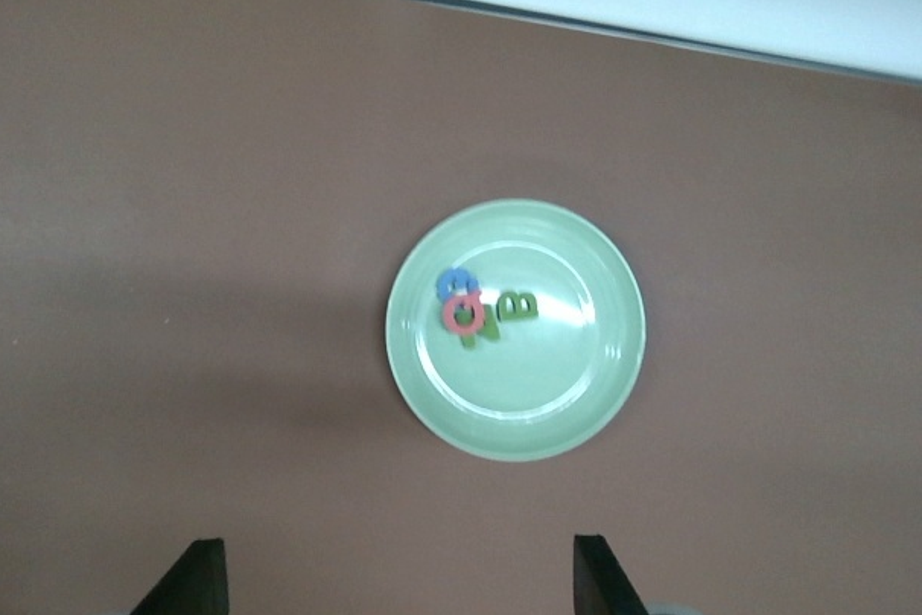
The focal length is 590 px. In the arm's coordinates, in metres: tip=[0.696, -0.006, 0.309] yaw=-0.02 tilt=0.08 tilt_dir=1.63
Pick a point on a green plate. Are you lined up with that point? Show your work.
Green plate: at (515, 381)
Where the gripper would land: (423, 393)
Offset right in the picture ~ 0.072 m
Offset up in the picture ~ 0.007 m
Picture right, in the arm's axes = (cos(yaw), sin(yaw)) = (cos(-0.02), sin(-0.02)) = (1.000, -0.020)
Picture up, in the arm's axes = (-sin(yaw), cos(yaw)) = (0.020, 1.000)
Move = offset right * picture right + offset up * picture up = 0.072 * (1.000, -0.020) + 0.007 * (0.020, 1.000) = (0.072, 0.006) m
New position = tip + move = (0.696, -0.006) + (0.072, 0.006) = (0.768, 0.000) m
Distance to move = sqrt(0.072**2 + 0.006**2) = 0.072 m
Lined up (within 0.02 m)? 0.072 >= 0.02, so no
